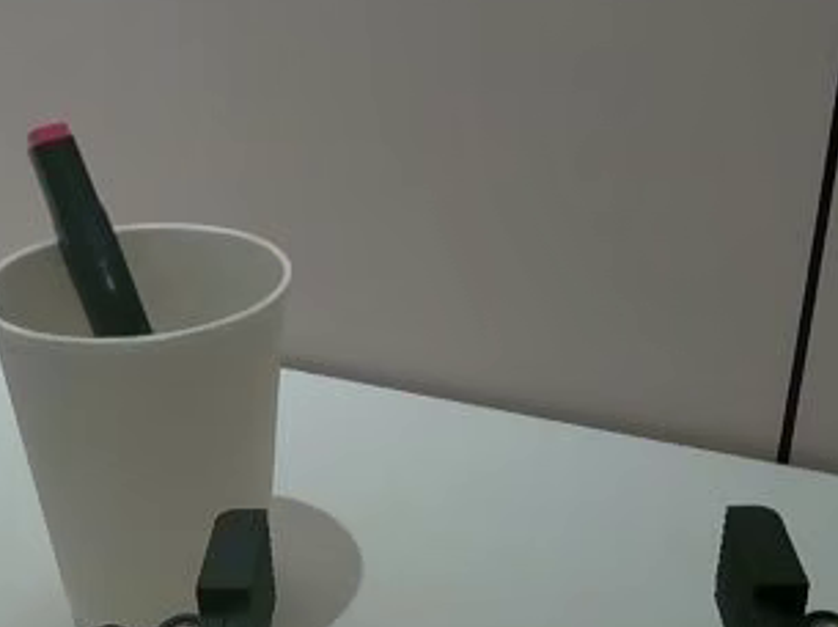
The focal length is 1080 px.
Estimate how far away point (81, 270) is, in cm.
32.8
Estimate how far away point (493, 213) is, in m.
0.45
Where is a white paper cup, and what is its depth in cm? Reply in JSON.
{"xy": [144, 433], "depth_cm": 28.5}
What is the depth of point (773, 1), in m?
0.38
